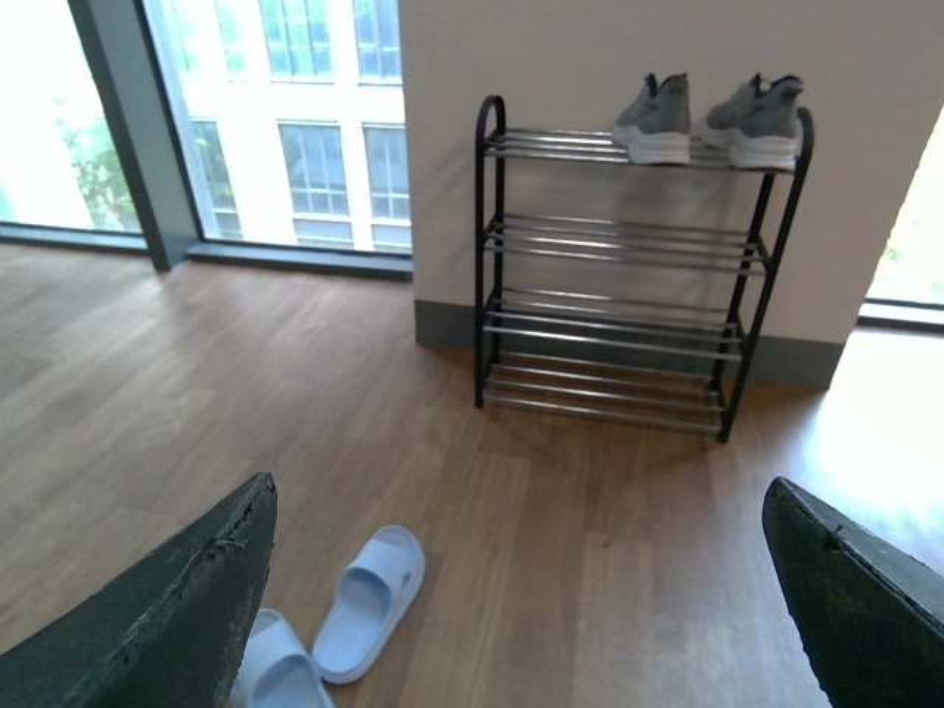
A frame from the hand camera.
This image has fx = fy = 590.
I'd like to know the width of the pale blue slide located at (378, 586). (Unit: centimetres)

9 centimetres

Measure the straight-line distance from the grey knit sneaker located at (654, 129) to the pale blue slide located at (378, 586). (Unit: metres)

0.70 metres

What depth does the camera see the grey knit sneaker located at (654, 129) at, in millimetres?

802 millimetres

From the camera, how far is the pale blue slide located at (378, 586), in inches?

28 inches

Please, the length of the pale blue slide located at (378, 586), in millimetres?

197 millimetres

